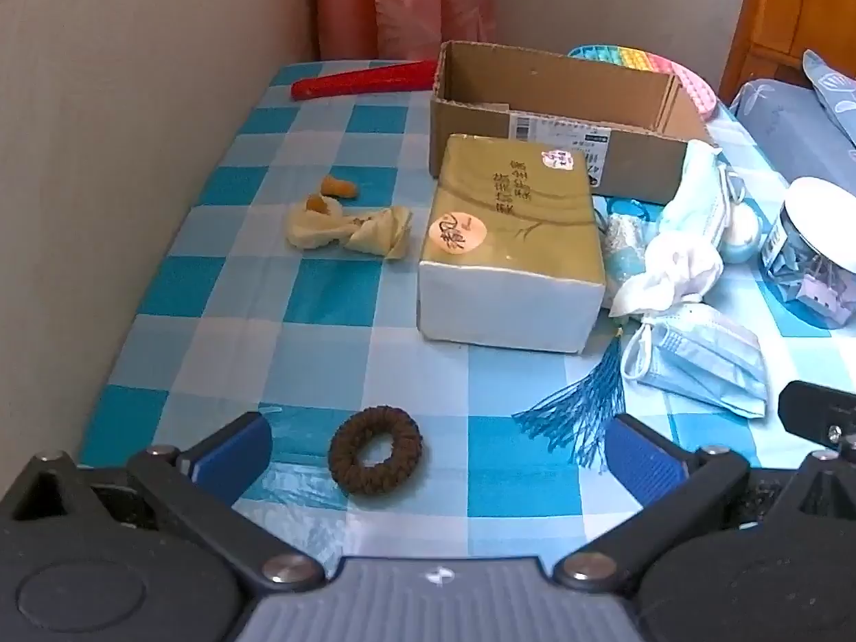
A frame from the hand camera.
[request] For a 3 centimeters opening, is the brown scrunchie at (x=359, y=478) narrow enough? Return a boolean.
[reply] false
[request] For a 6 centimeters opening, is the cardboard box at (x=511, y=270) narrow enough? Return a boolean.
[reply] false
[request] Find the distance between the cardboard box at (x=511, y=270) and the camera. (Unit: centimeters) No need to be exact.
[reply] around 25 centimeters
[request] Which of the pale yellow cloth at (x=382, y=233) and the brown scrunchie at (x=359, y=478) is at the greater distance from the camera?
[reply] the pale yellow cloth
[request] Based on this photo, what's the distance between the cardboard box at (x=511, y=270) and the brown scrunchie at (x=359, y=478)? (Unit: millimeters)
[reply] around 121 millimeters
